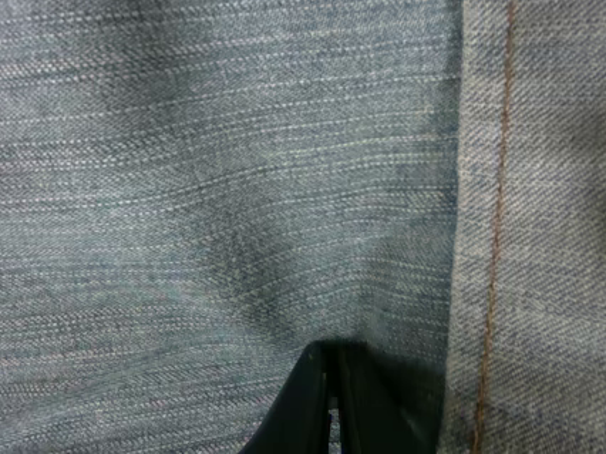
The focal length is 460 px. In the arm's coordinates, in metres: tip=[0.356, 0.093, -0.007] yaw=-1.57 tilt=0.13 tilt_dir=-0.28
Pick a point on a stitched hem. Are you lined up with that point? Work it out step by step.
Stitched hem: at (504, 155)
Where the gripper would land: (341, 355)
Offset right in the picture ≈ 0.030 m
Offset up in the picture ≈ 0.044 m
Picture right, in the arm's axes = (cos(yaw), sin(yaw)) = (cos(-1.57), sin(-1.57)) = (0.001, -1.000)
Picture up, in the arm's axes = (-sin(yaw), cos(yaw)) = (1.000, 0.001)
Move = offset right × picture right + offset up × picture up = 0.030 × (0.001, -1.000) + 0.044 × (1.000, 0.001) = (0.044, -0.030) m
New position = tip + move = (0.356, 0.093) + (0.044, -0.030) = (0.400, 0.063) m
Distance to move = √(0.044² + (-0.030)²) = 0.053 m
Lined up (within 0.02 m)? 0.053 ≥ 0.02, so no
